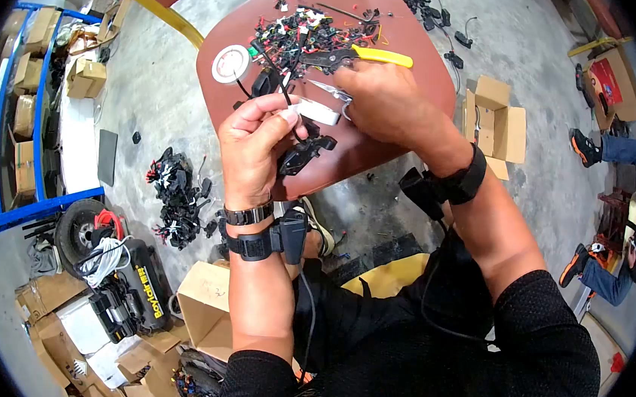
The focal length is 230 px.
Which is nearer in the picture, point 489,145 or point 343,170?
point 343,170

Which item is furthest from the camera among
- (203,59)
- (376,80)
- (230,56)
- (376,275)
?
(376,275)

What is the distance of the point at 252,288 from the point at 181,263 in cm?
97.8

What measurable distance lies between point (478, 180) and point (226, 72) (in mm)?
385

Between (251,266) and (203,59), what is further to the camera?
(203,59)

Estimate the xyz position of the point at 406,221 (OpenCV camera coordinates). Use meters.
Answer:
(0.313, 0.083, 0.773)

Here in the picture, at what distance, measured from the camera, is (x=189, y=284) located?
26.85 inches

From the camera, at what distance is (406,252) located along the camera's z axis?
65.4cm

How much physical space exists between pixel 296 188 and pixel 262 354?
24.9cm

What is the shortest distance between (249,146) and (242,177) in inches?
1.34

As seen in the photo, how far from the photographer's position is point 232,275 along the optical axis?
28.4 cm

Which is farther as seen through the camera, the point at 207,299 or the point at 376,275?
the point at 207,299

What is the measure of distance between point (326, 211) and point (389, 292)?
0.38 m

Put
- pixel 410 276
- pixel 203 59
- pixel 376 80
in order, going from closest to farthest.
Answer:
pixel 376 80
pixel 203 59
pixel 410 276

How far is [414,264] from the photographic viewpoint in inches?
20.95

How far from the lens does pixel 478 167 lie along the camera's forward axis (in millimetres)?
198

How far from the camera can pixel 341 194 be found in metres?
0.79

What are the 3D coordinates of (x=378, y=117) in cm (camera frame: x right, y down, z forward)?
(6.3, -8.4, 22.5)

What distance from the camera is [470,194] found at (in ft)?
0.66

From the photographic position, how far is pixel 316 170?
0.33 metres

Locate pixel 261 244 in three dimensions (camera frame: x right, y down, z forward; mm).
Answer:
(-67, 55, 269)

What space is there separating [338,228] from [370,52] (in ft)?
2.05

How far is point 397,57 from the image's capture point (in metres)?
0.27
